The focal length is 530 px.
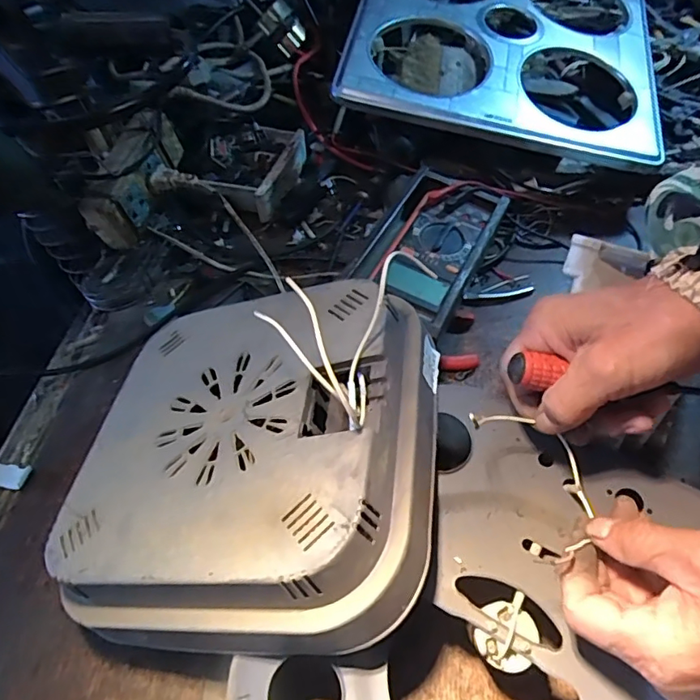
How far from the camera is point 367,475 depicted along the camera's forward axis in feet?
0.921

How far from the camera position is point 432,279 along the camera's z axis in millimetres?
490

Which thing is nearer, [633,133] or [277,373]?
[277,373]

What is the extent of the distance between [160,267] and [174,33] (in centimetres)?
25.7

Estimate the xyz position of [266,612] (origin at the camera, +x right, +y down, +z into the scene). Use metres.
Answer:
(-0.045, 0.142, 0.285)

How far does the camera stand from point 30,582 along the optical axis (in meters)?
0.404

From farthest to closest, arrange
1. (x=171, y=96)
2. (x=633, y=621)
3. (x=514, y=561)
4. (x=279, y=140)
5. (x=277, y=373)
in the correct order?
1. (x=279, y=140)
2. (x=171, y=96)
3. (x=277, y=373)
4. (x=514, y=561)
5. (x=633, y=621)

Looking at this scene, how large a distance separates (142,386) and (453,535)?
10.14 inches

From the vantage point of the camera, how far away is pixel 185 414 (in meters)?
0.378

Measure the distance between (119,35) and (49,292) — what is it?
0.446 metres

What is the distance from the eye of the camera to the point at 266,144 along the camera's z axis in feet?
2.094

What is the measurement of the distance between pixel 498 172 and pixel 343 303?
33.8 cm

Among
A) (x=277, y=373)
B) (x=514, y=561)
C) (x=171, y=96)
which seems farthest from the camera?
(x=171, y=96)

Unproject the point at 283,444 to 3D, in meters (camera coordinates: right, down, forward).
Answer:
(-0.041, 0.057, 0.321)

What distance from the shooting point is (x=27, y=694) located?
1.182 ft

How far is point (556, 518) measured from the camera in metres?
0.333

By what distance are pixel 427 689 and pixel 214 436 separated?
0.716 ft

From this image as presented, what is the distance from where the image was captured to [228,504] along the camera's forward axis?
0.304 metres

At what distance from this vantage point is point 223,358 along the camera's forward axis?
0.401 metres

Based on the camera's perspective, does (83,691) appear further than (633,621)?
Yes

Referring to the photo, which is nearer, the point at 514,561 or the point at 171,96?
the point at 514,561

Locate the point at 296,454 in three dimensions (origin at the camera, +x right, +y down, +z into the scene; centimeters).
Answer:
(-3.1, 6.2, 31.1)

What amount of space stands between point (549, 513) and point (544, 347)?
11.1 cm
